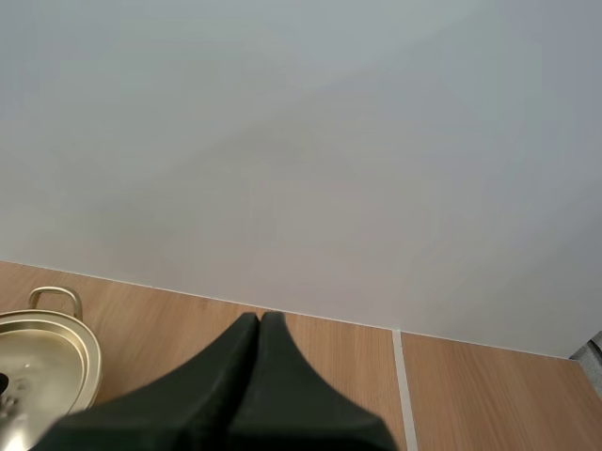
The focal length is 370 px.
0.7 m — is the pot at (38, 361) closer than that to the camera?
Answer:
Yep.
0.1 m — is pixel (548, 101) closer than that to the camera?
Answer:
Nope.
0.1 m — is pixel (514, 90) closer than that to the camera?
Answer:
Nope.
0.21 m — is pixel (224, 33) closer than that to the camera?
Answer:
Nope.
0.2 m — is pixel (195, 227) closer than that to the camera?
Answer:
Nope.
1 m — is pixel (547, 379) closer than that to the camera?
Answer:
Yep.
